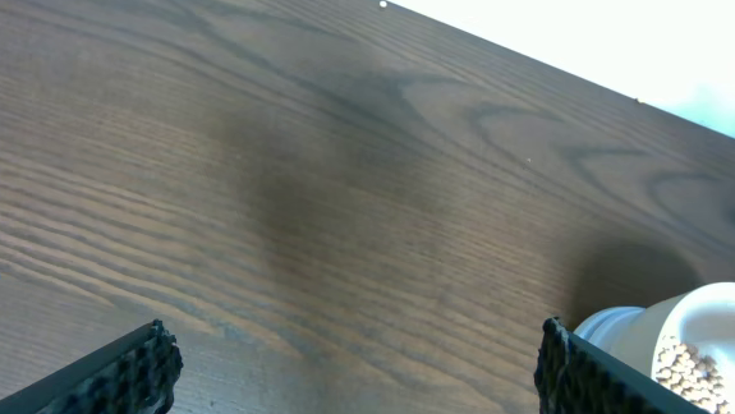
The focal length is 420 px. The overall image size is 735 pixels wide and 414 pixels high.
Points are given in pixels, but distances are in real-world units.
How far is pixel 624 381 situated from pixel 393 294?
0.855ft

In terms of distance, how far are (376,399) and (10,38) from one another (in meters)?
0.397

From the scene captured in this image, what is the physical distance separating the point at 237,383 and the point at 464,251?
204mm

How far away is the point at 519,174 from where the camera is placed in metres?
0.392

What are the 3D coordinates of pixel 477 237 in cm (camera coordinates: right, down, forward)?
(9.5, 2.6, 36.1)

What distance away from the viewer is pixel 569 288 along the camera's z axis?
1.203ft

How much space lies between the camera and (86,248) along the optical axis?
0.940ft

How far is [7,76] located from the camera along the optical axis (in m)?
0.312

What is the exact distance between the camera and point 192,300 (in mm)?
292

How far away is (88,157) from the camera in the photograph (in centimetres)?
30.6

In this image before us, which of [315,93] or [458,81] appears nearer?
[315,93]

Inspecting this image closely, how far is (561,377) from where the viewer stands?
0.087 meters

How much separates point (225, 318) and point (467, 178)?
0.234m

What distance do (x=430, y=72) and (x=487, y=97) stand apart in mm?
63

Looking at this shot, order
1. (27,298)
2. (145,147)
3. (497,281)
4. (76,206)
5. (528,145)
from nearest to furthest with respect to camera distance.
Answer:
(27,298), (76,206), (145,147), (497,281), (528,145)

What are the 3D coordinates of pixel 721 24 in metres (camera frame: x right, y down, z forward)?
(0.310, -0.160, 0.363)

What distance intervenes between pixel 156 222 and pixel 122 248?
29mm

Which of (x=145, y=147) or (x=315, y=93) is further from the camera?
(x=315, y=93)

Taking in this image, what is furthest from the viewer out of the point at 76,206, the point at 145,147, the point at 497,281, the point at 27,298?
the point at 497,281

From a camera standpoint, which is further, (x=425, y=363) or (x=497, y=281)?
(x=497, y=281)

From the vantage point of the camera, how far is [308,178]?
0.342 m

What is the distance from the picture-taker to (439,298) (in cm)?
33.5

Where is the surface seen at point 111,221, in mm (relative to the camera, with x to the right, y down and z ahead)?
(-185, 11, 296)
